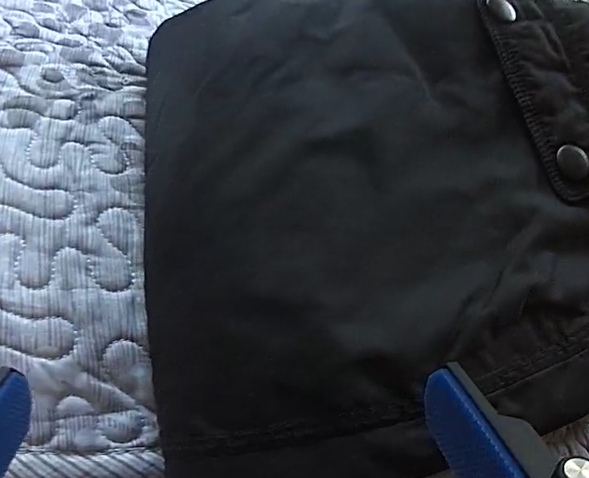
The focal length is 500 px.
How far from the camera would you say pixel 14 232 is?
0.194m

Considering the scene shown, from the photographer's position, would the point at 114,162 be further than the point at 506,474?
Yes

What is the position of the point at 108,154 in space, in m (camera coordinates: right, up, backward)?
(-0.096, 0.044, -0.240)

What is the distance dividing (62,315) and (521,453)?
0.175 meters

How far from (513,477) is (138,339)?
16.1cm

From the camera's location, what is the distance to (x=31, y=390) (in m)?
0.168

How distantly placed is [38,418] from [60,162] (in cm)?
12.6

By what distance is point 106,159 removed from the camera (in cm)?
23.8

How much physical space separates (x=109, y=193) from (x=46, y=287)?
6.0 cm

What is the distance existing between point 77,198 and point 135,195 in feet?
0.096

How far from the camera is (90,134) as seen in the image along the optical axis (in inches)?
9.52

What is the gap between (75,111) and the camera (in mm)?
245

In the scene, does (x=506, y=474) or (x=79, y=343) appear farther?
(x=79, y=343)

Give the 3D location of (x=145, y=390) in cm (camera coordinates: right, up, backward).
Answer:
(-6.1, -6.3, -19.2)

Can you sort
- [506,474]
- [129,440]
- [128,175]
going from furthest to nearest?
[128,175]
[129,440]
[506,474]

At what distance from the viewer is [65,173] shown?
0.222 m

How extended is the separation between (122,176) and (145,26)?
0.462ft

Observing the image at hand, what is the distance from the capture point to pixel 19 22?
262 millimetres

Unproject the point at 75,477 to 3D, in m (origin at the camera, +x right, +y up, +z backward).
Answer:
(-0.081, -0.094, -0.162)

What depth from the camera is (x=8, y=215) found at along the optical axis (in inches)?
7.71

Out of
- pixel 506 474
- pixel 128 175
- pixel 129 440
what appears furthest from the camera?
pixel 128 175

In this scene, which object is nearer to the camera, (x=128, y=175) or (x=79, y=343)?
(x=79, y=343)

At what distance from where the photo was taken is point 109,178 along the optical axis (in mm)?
232
